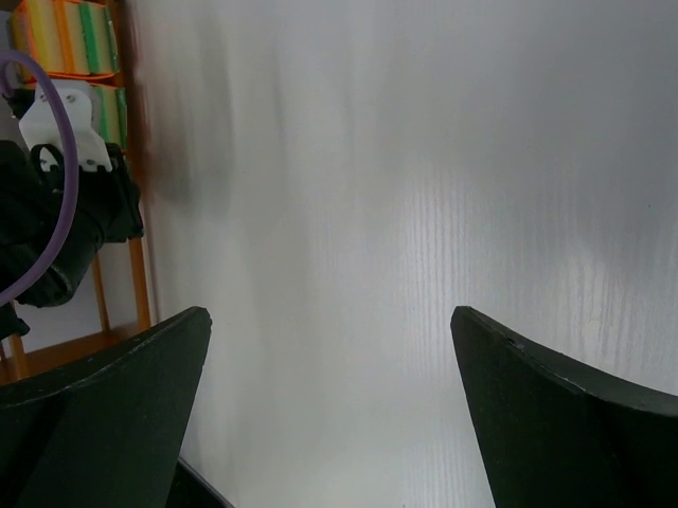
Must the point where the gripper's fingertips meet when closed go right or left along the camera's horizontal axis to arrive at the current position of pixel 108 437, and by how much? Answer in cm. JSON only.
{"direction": "left", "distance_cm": 4.4}

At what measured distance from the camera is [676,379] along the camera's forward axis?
18.2 centimetres

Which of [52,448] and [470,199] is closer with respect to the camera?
[52,448]

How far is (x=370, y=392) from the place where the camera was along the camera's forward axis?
1.035 ft

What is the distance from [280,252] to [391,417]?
0.526 ft

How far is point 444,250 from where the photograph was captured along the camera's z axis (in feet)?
0.82

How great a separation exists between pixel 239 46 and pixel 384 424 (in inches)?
12.83

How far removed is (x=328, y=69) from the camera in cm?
28.3

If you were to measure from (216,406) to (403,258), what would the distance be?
0.35 m

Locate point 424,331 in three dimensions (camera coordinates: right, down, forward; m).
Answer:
(0.056, 0.048, 0.271)

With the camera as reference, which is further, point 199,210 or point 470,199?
point 199,210

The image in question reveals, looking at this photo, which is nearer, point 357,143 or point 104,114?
point 357,143

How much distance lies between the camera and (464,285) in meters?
0.24

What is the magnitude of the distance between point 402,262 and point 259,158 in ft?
0.53

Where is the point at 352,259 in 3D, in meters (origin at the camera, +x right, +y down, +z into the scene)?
(0.010, 0.002, 0.302)

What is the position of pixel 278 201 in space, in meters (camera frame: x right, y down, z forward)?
(-0.051, -0.047, 0.347)

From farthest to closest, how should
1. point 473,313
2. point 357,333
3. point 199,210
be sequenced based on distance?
point 199,210 > point 357,333 > point 473,313

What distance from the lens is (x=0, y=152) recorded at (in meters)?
0.27

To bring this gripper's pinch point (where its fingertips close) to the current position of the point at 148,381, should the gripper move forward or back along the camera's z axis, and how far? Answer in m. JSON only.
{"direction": "back", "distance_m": 0.046}

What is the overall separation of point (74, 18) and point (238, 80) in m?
0.23

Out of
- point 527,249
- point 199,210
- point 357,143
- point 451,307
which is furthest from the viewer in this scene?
point 199,210

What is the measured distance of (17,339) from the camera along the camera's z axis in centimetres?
49.4

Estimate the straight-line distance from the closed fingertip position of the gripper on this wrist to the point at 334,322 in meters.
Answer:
0.18

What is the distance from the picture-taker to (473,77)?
0.714 feet

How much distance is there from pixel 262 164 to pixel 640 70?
0.26 metres

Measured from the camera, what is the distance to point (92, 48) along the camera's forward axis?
44.6 cm

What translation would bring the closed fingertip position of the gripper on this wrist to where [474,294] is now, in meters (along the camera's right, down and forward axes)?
(0.082, 0.002, 0.092)
